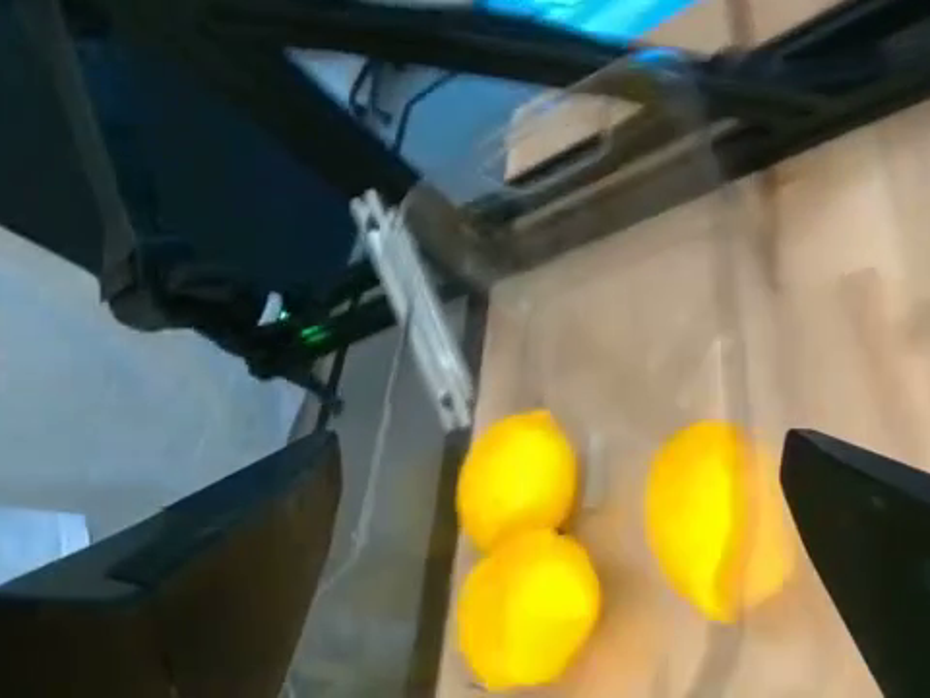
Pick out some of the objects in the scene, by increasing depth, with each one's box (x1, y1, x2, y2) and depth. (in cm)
- yellow lemon: [645, 421, 792, 622]; 22.2 cm
- yellow lemon: [455, 529, 601, 690]; 23.7 cm
- yellow lemon: [455, 409, 577, 551]; 28.6 cm
- clear plastic container: [401, 50, 781, 698]; 39.3 cm

